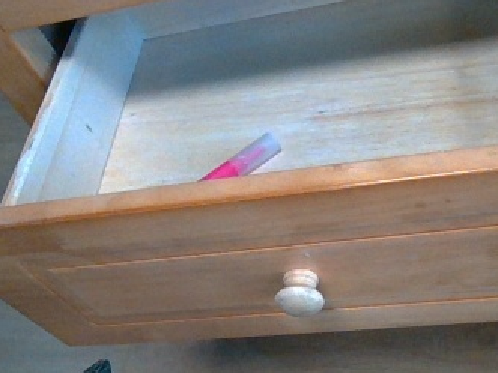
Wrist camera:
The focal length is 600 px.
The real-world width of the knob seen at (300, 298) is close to 2.0cm.
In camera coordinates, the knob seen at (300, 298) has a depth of 30.0cm.
